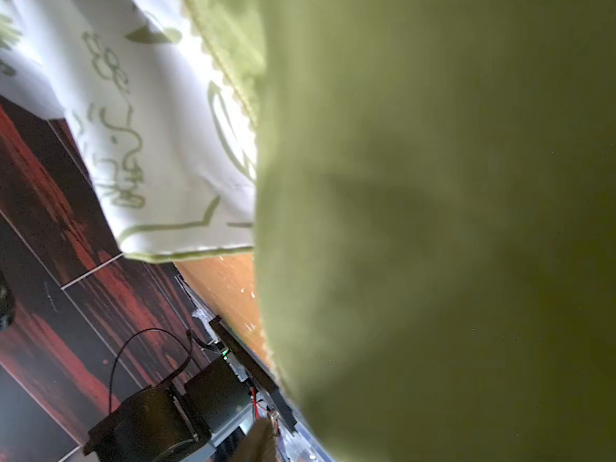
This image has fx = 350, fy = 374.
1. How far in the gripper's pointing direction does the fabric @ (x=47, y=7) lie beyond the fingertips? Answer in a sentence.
The approach depth from the fingertips to the fabric @ (x=47, y=7) is about 40 millimeters.
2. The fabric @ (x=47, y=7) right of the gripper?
No.
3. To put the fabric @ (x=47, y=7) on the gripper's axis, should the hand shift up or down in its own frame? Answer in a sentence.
To aim directly at the fabric @ (x=47, y=7), the end effector must shift, in its own frame, up.
